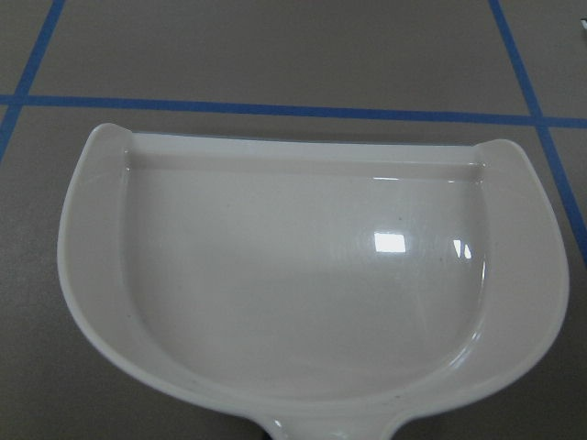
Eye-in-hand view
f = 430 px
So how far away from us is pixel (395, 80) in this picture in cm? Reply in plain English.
It's 34.7 centimeters away.
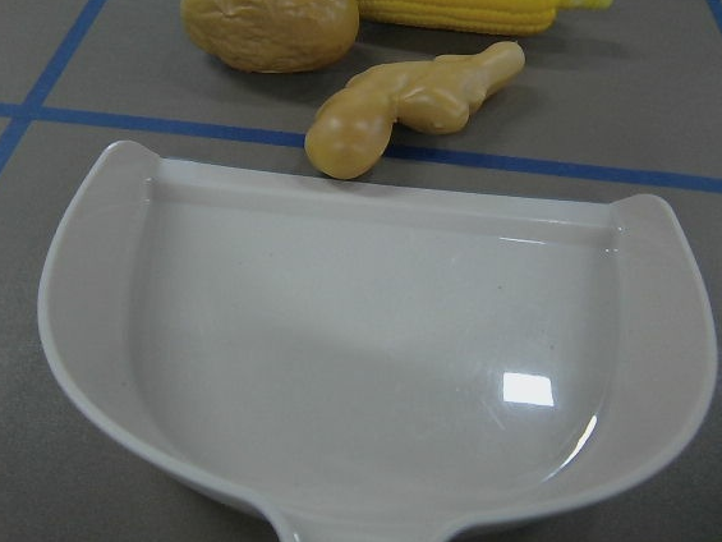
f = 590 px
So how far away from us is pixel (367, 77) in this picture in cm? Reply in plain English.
It's 29.1 centimeters away.
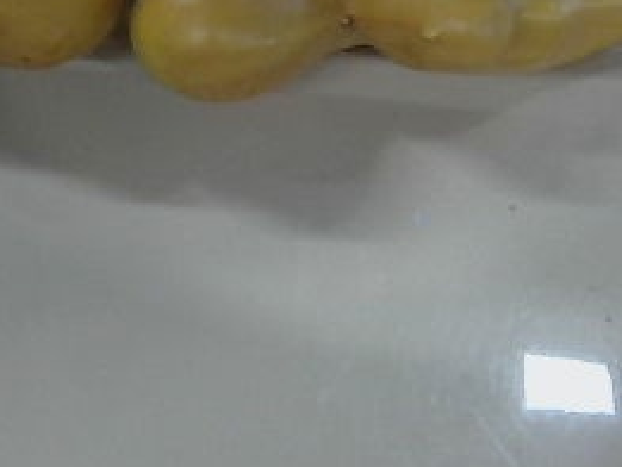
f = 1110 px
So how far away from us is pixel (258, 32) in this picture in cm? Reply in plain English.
It's 22.3 centimeters away.
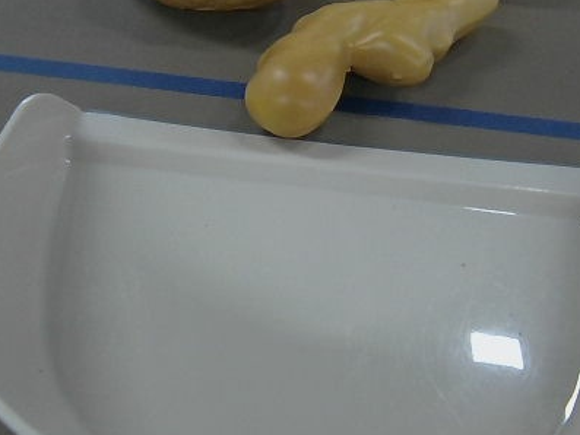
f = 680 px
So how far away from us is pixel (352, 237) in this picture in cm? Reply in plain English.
It's 26.0 centimeters away.
